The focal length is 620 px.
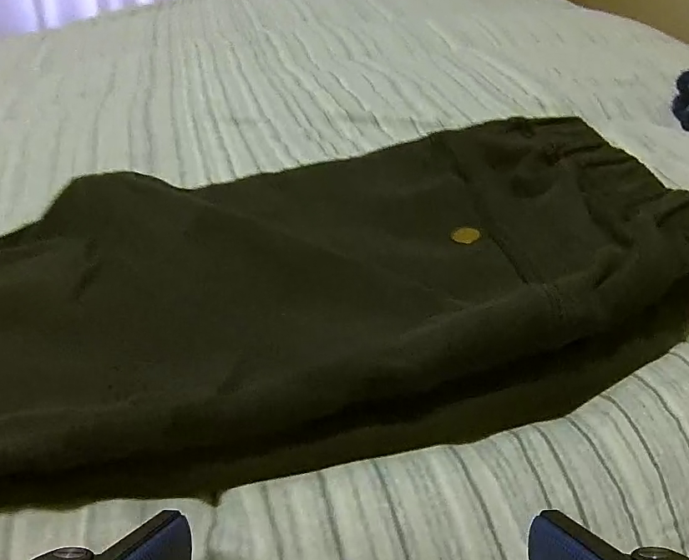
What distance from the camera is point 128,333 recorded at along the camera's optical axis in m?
0.260

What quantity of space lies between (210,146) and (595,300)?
388 mm

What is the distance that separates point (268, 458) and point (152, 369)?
0.064 metres

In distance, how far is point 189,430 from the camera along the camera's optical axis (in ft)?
0.708

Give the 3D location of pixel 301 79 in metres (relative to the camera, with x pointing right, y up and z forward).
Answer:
(-0.050, 0.232, 0.692)

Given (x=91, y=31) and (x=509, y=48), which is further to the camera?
(x=91, y=31)

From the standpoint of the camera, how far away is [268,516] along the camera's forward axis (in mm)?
195

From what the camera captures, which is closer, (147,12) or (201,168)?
(201,168)

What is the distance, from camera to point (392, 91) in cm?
64.2

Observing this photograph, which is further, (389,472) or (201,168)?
(201,168)

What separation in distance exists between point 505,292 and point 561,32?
0.786 meters

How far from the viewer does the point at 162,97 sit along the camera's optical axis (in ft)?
2.234

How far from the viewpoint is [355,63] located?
743 millimetres

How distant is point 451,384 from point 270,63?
0.632 meters

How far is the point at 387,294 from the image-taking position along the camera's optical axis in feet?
0.880

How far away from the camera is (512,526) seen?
0.188m

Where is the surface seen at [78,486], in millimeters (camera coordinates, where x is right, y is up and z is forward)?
(-99, -73, 205)

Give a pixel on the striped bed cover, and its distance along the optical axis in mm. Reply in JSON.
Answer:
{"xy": [440, 42], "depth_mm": 825}
